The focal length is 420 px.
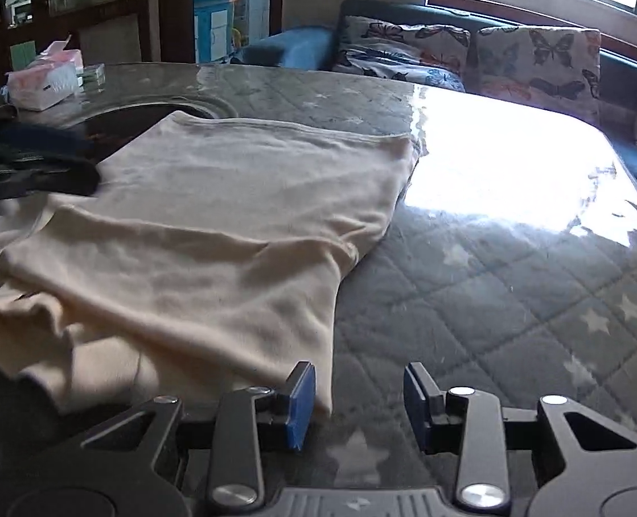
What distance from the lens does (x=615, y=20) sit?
186.4 cm

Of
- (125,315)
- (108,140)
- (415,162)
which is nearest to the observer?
(125,315)

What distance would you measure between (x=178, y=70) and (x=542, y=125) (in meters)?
0.61

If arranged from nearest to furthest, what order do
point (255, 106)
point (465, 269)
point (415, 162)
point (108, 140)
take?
1. point (465, 269)
2. point (415, 162)
3. point (108, 140)
4. point (255, 106)

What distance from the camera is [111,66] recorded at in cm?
76.2

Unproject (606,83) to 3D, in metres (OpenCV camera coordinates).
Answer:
(1.378, -0.878, 1.582)

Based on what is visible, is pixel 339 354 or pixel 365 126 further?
pixel 365 126

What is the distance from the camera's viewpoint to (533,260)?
10.57 inches

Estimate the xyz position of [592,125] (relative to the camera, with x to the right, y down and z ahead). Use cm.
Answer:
(125.5, -63.7, 159.1)

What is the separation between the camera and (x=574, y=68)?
1541 mm

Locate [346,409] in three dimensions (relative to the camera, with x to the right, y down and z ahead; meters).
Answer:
(0.012, 0.067, 0.180)

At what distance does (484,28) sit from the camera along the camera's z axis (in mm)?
1700

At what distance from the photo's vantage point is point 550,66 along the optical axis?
5.169 ft

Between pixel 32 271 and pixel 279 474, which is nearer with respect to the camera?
pixel 279 474

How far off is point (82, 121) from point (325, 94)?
1.115 feet

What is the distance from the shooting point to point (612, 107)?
1.62 metres

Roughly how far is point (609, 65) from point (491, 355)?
2117 mm

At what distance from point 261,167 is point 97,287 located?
18.1 cm

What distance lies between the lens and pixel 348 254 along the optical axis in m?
0.24

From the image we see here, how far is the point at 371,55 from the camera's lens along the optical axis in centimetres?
174.3

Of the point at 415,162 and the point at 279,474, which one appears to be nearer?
the point at 279,474

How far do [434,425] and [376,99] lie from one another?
0.52m

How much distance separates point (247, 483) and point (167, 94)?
24.14 inches
